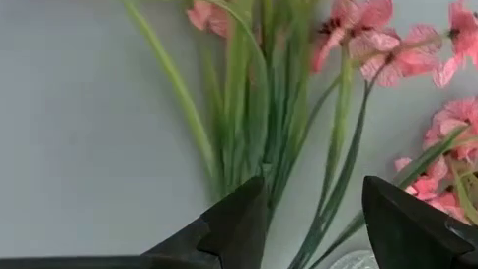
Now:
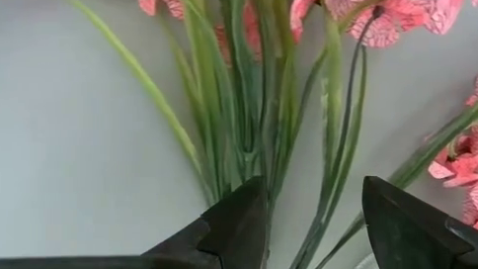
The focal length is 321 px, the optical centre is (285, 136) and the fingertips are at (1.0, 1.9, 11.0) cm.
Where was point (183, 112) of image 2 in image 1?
[207, 119]
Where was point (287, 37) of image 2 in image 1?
[308, 65]
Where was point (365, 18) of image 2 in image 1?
[376, 62]
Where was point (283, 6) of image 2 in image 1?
[311, 40]
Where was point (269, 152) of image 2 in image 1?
[275, 164]
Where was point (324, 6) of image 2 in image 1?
[345, 46]
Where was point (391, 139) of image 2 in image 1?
[370, 160]
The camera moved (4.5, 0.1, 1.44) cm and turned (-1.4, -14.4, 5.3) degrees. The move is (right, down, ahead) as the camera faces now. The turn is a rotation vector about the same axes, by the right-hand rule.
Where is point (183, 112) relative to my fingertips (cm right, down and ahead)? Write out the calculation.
Match in image 1: (207, 119)
Lens distortion: small
Without the rotation = (207, 119) rotated by (1.4, 14.4, -5.3) degrees = (287, 115)
Parallax in x = 287 - 183 = 104 px
Pixels from centre = 287 - 285 = 2 px
Depth = (focal length * move right - pixels from centre * move ahead) / parallax = (321 * 4.5 - 2 * 1.44) / 104 = (1444.5 - 2.88) / 104 = 1441.62 / 104 = 13.9 cm
Right of the camera = (x - centre x) * depth / focal length = (183 - 285) * 13.9 / 321 = -4.4 cm
Down from the camera = (y - centre y) * depth / focal length = (112 - 136) * 13.9 / 321 = -1.0 cm
From the fingertips = (right, down, depth) - fingertips = (-4.4, -1.0, 13.9) - (1.0, 1.9, 11.0) = (-5.4, -2.9, 2.9) cm
Between the fingers? no
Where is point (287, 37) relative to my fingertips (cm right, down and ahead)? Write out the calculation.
Match in image 1: (308, 65)
Lens distortion: small
Without the rotation = (308, 65) rotated by (1.4, 14.4, -5.3) degrees = (385, 47)
Parallax in x = 385 - 287 = 98 px
Pixels from centre = 385 - 285 = 100 px
Depth = (focal length * move right - pixels from centre * move ahead) / parallax = (321 * 4.5 - 100 * 1.44) / 98 = (1444.5 - 144) / 98 = 1300.5 / 98 = 13.3 cm
Right of the camera = (x - centre x) * depth / focal length = (287 - 285) * 13.3 / 321 = 0.1 cm
Down from the camera = (y - centre y) * depth / focal length = (37 - 136) * 13.3 / 321 = -4.1 cm
From the fingertips = (right, down, depth) - fingertips = (0.1, -4.1, 13.3) - (1.0, 1.9, 11.0) = (-0.9, -6.0, 2.3) cm
Between the fingers? no
